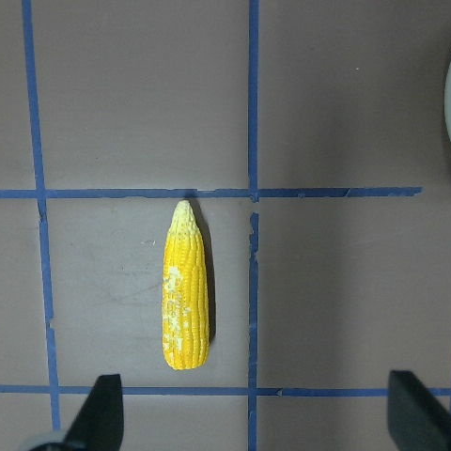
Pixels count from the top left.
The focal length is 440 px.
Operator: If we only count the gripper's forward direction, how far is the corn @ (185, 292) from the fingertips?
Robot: 0.293 m along the approach axis.
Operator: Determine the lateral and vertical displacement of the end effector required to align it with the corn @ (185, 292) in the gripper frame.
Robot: Shift 0.048 m left and 0.045 m down.
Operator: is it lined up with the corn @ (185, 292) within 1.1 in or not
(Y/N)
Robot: N
